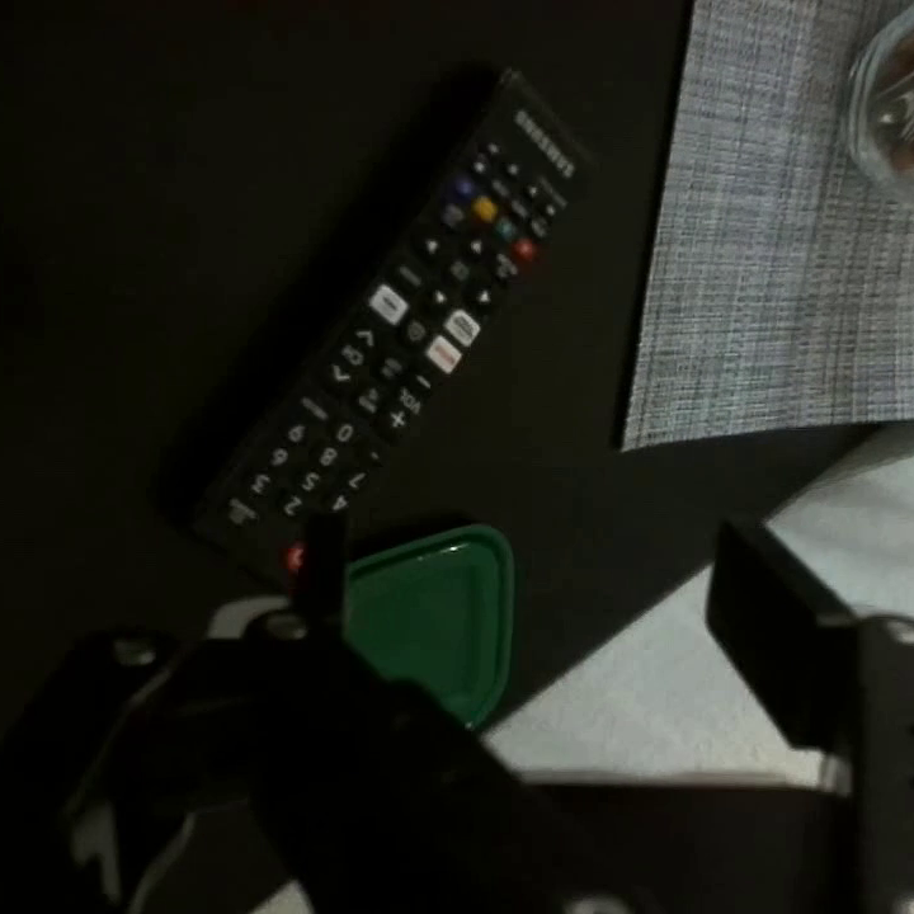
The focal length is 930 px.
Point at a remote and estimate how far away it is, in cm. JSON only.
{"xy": [352, 408], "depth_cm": 28.3}
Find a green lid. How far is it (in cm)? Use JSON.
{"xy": [430, 588], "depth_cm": 32.9}
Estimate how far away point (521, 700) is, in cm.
38.6
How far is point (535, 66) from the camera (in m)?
0.291
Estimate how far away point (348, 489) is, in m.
0.294
